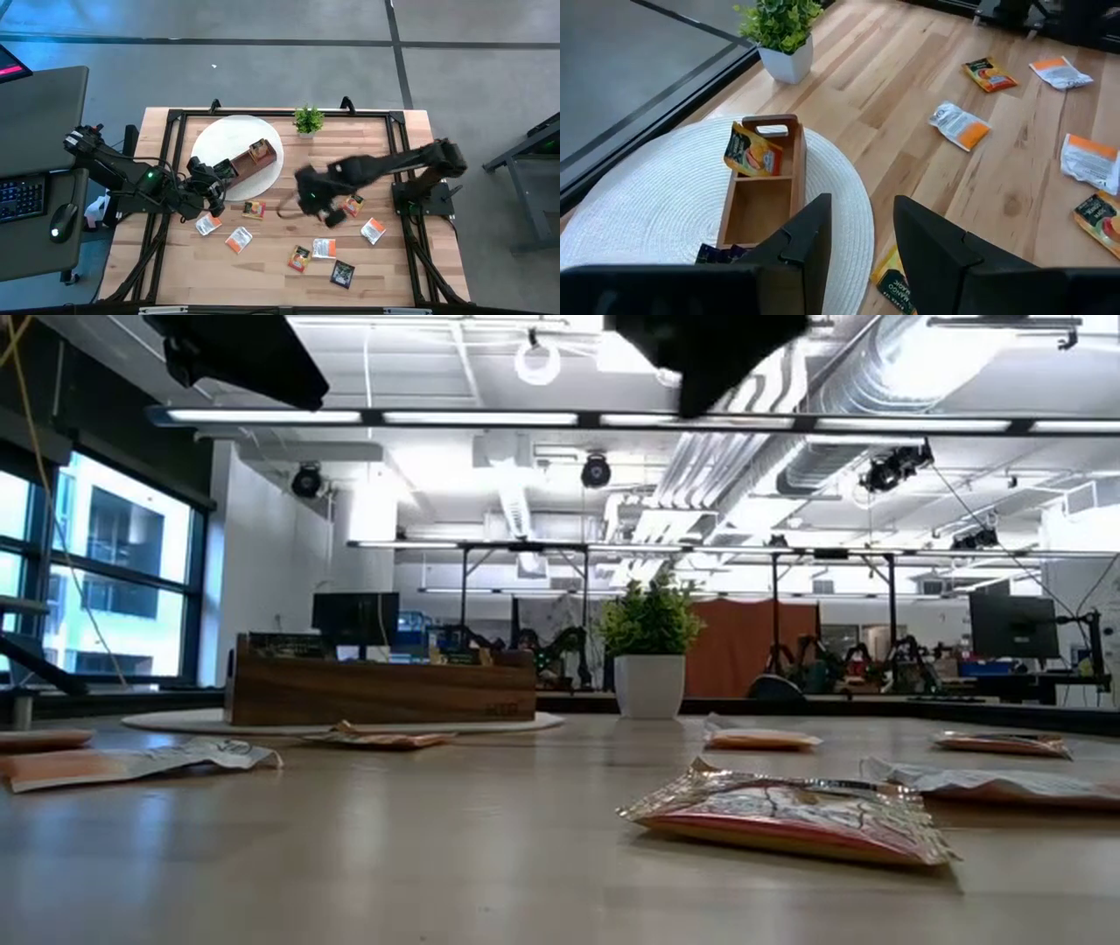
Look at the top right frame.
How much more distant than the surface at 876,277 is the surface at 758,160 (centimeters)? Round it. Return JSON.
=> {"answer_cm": 5}
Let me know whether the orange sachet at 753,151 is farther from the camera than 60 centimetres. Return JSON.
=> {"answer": false}
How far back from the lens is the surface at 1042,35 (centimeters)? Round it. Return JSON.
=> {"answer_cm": 59}
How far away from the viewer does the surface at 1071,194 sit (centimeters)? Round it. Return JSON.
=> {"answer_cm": 36}
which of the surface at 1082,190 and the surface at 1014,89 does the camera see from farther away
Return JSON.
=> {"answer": "surface at 1014,89"}
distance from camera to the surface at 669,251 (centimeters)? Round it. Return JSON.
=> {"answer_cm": 33}
